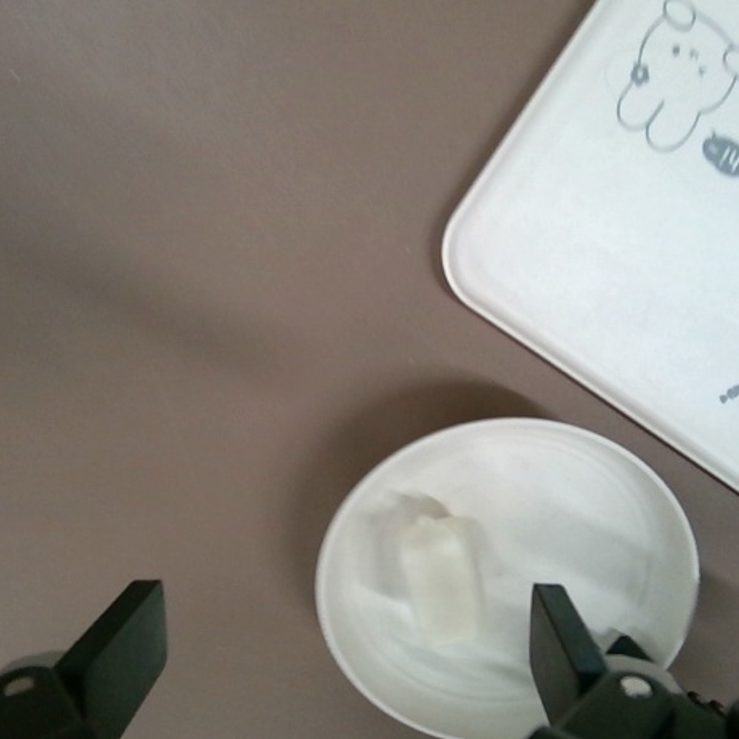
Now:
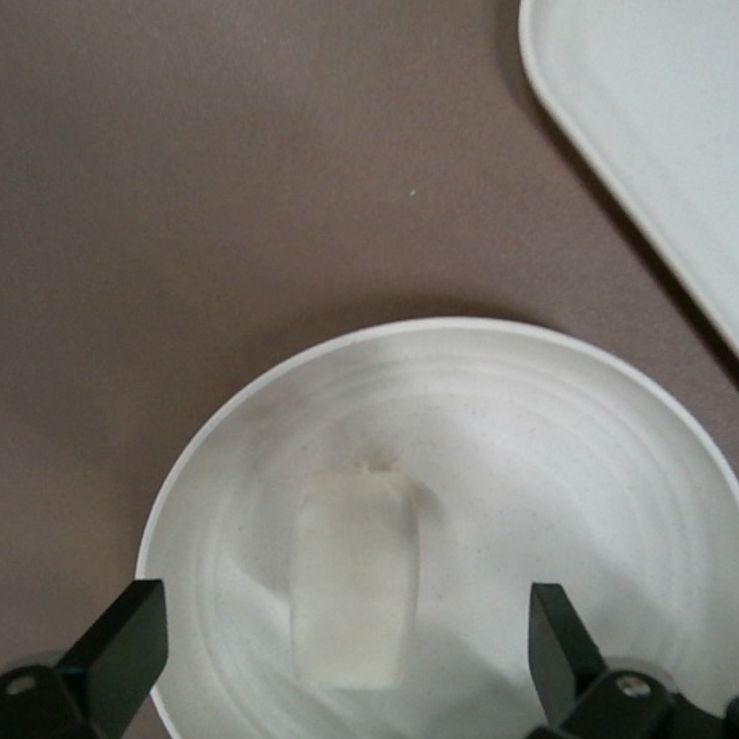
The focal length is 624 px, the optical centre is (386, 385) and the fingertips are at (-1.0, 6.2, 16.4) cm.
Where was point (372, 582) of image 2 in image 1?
[454, 586]
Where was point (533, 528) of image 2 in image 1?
[544, 520]
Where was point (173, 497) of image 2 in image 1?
[331, 564]
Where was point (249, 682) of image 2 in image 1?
[400, 654]
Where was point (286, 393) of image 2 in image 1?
[376, 488]
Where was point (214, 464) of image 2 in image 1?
[346, 538]
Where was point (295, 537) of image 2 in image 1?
[404, 570]
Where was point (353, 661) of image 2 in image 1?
[455, 629]
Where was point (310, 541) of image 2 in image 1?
[413, 571]
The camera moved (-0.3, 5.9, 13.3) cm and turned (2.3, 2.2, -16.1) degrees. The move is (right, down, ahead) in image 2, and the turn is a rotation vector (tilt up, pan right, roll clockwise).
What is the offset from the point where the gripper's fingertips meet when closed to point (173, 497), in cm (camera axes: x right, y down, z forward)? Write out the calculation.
In image 1: (331, 564)
Lens distortion: small
Corrected for the turn = (331, 564) rotated by (-2.3, -2.2, 16.1) degrees = (254, 566)
Parallax in x = 254 − 173 = 81 px
Pixels from centre = 254 − 386 = -132 px
Depth = (focal length × move right − pixels from centre × move ahead) / parallax = (624 × (-0.3) − (-132) × 13.3) / 81 = (-187.2 − (-1755.6)) / 81 = 1568.4 / 81 = 19.4 cm
Right of the camera = (x − centre x) × depth / focal length = (173 − 386) × 19.4 / 624 = -6.6 cm
Down from the camera = (y − centre y) × depth / focal length = (497 − 385) × 19.4 / 624 = 3.5 cm
Offset = (right, down, depth) − fingertips = (-6.6, 3.5, 19.4) − (-1.0, 6.2, 16.4) = (-5.6, -2.7, 3.0) cm
Between the fingers? no
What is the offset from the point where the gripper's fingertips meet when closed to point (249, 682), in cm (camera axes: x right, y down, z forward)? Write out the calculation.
In image 1: (400, 654)
Lens distortion: small
Corrected for the turn = (400, 654) rotated by (-2.3, -2.2, 16.1) degrees = (296, 674)
Parallax in x = 296 − 249 = 47 px
Pixels from centre = 296 − 386 = -90 px
Depth = (focal length × move right − pixels from centre × move ahead) / parallax = (624 × (-0.3) − (-90) × 13.3) / 47 = (-187.2 − (-1197)) / 47 = 1009.8 / 47 = 21.5 cm
Right of the camera = (x − centre x) × depth / focal length = (249 − 386) × 21.5 / 624 = -4.7 cm
Down from the camera = (y − centre y) × depth / focal length = (682 − 385) × 21.5 / 624 = 10.2 cm
Offset = (right, down, depth) − fingertips = (-4.7, 10.2, 21.5) − (-1.0, 6.2, 16.4) = (-3.7, 4.0, 5.1) cm
Between the fingers? no
